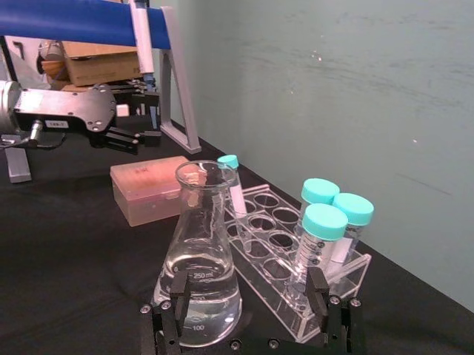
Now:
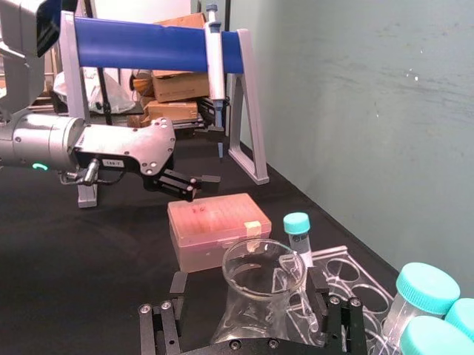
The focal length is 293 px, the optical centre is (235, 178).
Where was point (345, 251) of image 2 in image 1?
[268, 188]
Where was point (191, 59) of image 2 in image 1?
[117, 32]
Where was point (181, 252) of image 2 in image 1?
[129, 206]
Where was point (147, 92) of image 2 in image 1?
[61, 75]
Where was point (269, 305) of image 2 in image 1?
[212, 196]
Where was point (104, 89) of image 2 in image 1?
[11, 68]
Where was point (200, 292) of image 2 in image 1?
[150, 238]
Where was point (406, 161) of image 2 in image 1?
[316, 130]
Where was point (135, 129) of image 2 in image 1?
[74, 93]
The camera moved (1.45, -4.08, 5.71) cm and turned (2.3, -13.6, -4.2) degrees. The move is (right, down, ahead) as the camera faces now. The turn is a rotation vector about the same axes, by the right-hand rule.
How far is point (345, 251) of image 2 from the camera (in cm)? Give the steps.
Match in image 1: (268, 188)
Lens distortion: small
Corrected for the turn = (268, 188) rotated by (-2.3, 13.6, 4.2) degrees = (341, 206)
Disparity in y = 206 - 251 = -45 px
Pixels from centre = 206 - 178 = 28 px
Depth = (focal length * move down - pixels from centre * move ahead) / disparity = (293 * (-4.08) - 28 * 5.71) / (-45) = (-1195.44 - 159.88) / (-45) = -1355.32 / (-45) = 30.1 cm
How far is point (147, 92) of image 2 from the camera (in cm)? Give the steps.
Match in image 1: (61, 75)
Lens distortion: small
Corrected for the turn = (61, 75) rotated by (-2.3, 13.6, 4.2) degrees = (153, 89)
Disparity in x = 153 - 147 = 6 px, too small to triangulate
Depth ≈ 215.0 cm
